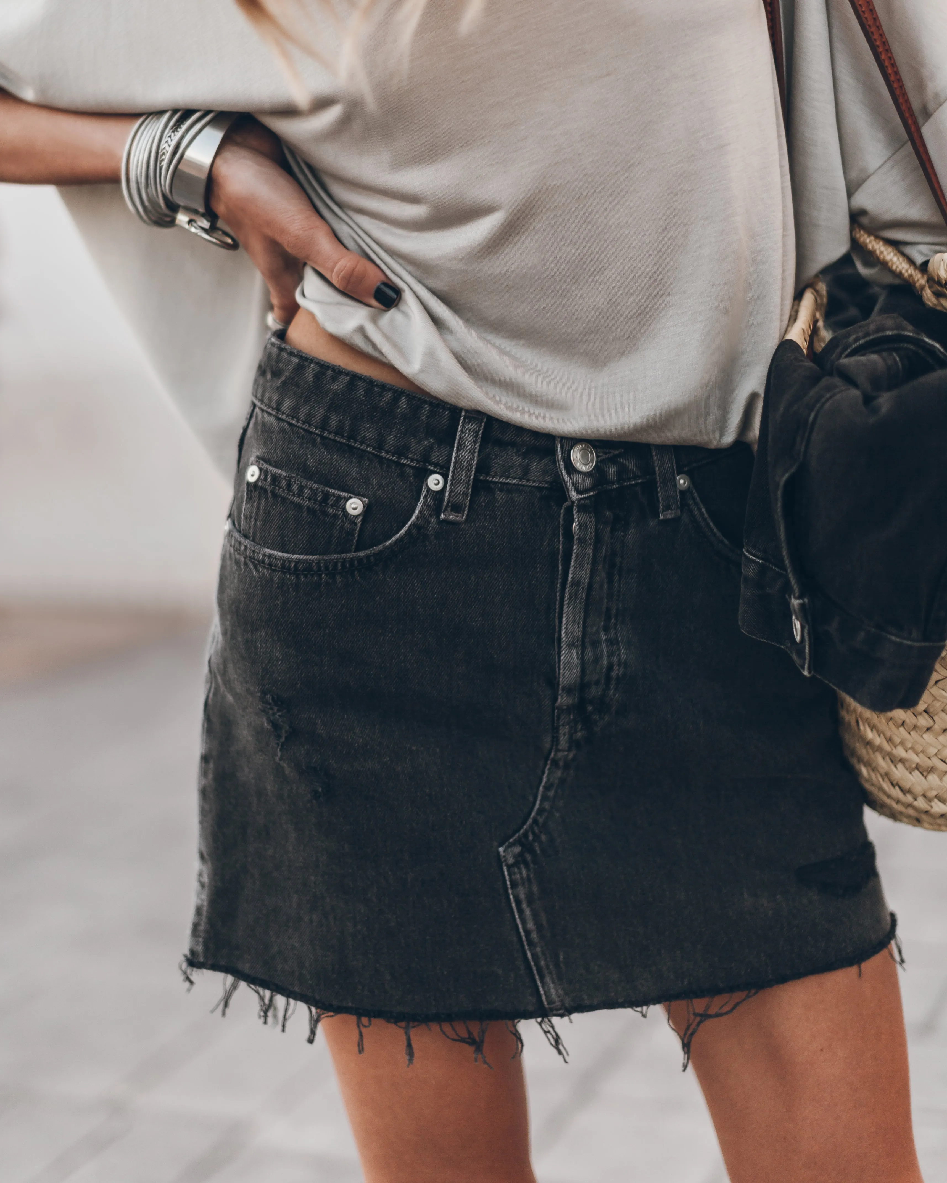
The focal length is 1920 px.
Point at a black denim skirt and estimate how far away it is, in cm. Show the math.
Location: (504, 725)
Edges: (234, 503), (822, 971)
Size in pixels = sqrt((822 - 234)^2 + (971 - 503)^2) = 752 px
Real size: about 38.8 cm
Distance from the camera = focal length * real size / size in pixels = 1920 * 38.8 / 752 = 99.1 cm
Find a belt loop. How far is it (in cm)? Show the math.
Location: (463, 466)
Edges: (451, 520), (474, 411)
Size in pixels = sqrt((474 - 451)^2 + (520 - 411)^2) = 111 px
Real size: about 5.7 cm
Distance from the camera = focal length * real size / size in pixels = 1920 * 5.7 / 111 = 98.6 cm
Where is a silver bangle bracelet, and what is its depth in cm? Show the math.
Location: (175, 170)
Edges: (171, 111), (185, 228)
Size in pixels = sqrt((185 - 171)^2 + (228 - 111)^2) = 118 px
Real size: about 6.4 cm
Distance from the camera = focal length * real size / size in pixels = 1920 * 6.4 / 118 = 104.1 cm
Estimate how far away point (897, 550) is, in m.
0.863
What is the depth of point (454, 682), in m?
0.985
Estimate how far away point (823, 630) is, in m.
0.901
